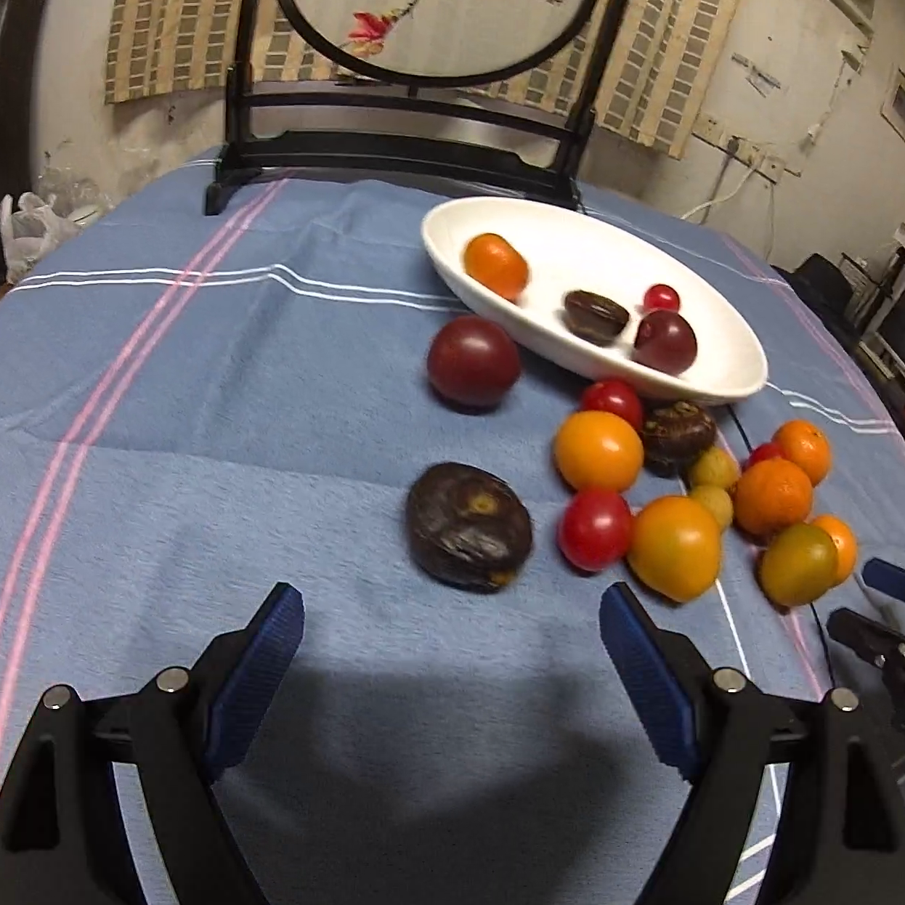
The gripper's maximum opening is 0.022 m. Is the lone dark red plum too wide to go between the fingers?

Yes

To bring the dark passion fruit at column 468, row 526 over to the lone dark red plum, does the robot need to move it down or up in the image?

up

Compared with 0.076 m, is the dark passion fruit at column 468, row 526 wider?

No

